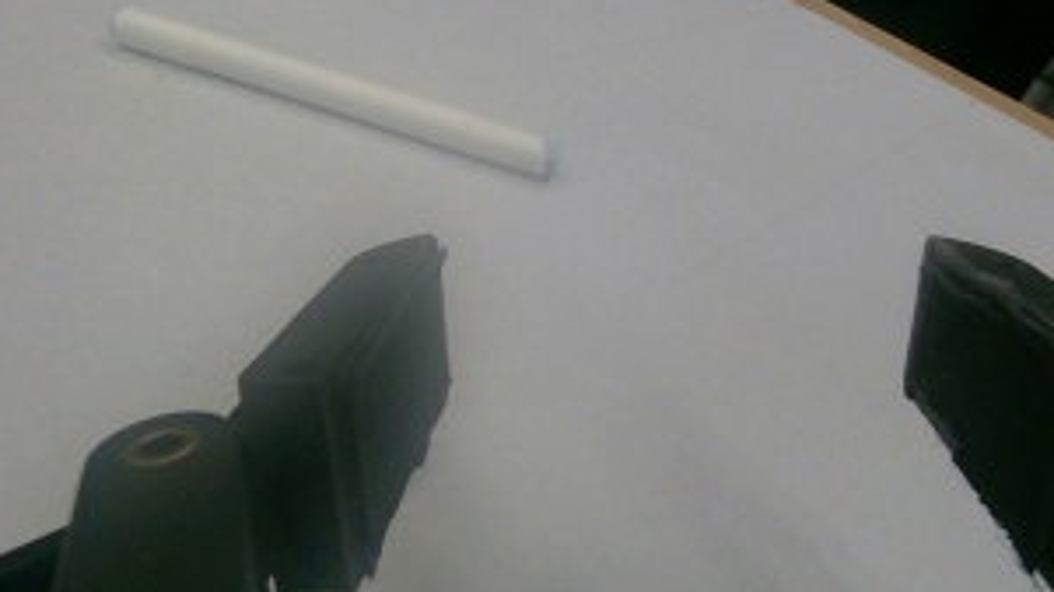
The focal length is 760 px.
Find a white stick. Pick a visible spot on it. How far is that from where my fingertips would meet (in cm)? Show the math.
Where the fingertips would meet: at (678, 310), depth ≈ 11.2 cm
White stick: at (169, 40), depth ≈ 23.8 cm
Forward = object depth - fingertip depth = 23.8 - 11.2 = 12.6 cm
Right of the fingertips ≈ -15.0 cm
Down from the fingertips ≈ -7.8 cm
Straight-line distance = sqrt(forward^2 + right^2 + down^2) = sqrt(12.6^2 + (-15.0)^2 + (-7.8)^2) = 21.1 cm
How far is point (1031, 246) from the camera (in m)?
0.300
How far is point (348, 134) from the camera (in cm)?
23.8
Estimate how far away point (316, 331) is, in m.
0.073
